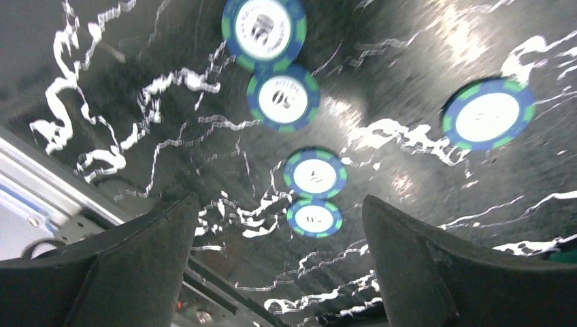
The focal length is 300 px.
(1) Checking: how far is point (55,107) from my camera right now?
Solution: Roughly 0.193 m.
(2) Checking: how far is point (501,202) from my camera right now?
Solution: Roughly 0.179 m.
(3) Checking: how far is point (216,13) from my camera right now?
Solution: Roughly 0.139 m.
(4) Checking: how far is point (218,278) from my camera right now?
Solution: Roughly 0.297 m.
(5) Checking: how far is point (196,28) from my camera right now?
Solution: Roughly 0.145 m.
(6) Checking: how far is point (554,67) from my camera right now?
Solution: Roughly 0.129 m.
